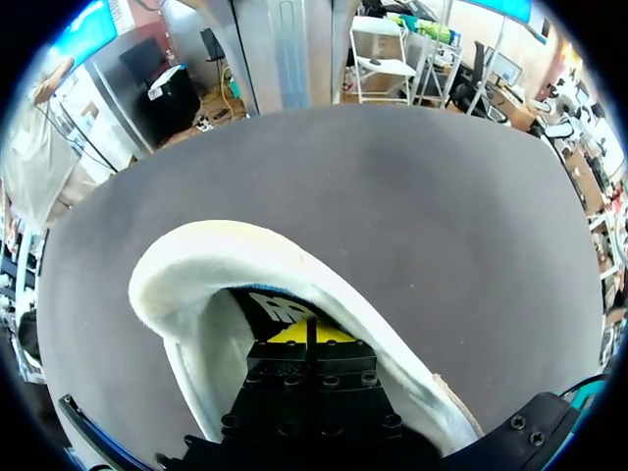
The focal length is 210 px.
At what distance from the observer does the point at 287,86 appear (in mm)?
421

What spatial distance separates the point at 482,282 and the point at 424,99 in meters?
2.03

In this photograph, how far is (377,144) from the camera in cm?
20.5

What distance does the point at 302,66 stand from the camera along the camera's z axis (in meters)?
0.37

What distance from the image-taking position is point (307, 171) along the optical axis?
193mm

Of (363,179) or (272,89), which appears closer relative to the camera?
(363,179)

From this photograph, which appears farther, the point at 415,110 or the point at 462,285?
the point at 415,110

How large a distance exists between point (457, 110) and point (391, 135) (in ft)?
6.64

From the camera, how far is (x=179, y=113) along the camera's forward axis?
127.2cm

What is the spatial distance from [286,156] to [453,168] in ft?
0.64

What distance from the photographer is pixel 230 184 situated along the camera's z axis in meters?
0.19

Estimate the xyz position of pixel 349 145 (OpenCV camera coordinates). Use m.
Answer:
(0.040, -0.102, 0.205)

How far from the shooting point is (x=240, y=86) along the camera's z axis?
0.48 metres

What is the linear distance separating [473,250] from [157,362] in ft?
1.04

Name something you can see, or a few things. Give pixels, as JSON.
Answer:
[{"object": "cream mesh sneaker", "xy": [186, 285]}]

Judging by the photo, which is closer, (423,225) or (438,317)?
(438,317)

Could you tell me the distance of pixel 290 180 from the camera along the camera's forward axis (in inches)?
7.47

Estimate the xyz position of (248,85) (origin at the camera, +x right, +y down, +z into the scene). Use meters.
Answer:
(-0.185, -0.448, 0.460)
